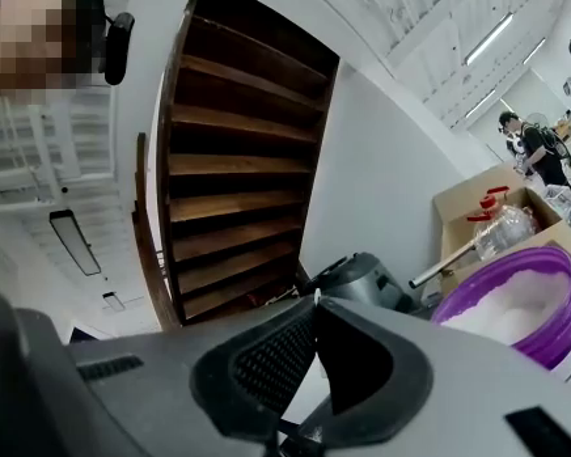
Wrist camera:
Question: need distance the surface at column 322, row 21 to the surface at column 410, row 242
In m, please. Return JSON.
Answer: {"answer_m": 1.7}

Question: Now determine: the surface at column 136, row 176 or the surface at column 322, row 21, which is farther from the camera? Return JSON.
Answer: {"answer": "surface at column 136, row 176"}

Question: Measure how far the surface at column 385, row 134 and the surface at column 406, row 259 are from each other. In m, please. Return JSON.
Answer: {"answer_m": 1.0}

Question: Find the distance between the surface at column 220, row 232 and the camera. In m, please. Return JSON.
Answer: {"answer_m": 1.5}

